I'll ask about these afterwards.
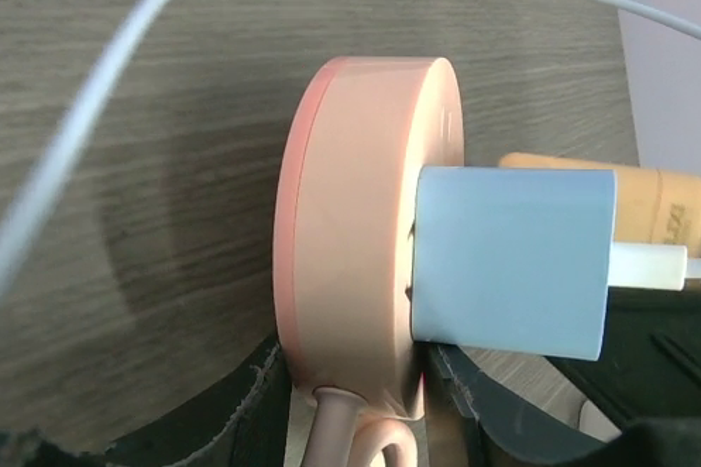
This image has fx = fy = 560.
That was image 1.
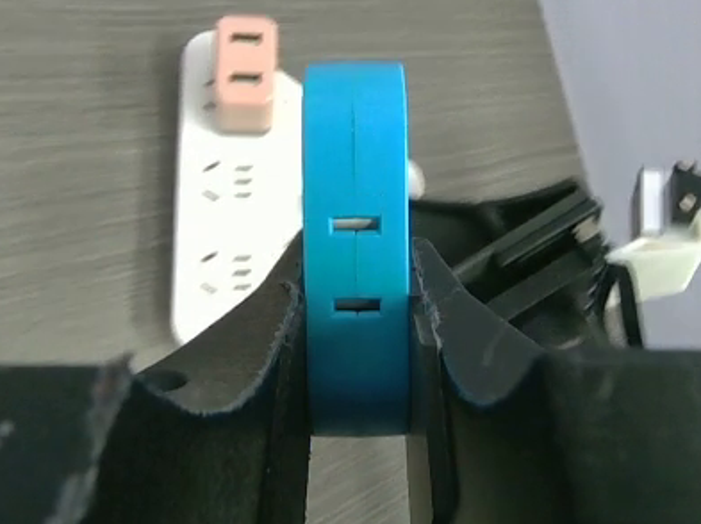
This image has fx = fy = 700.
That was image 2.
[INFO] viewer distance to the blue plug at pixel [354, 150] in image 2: 11 cm
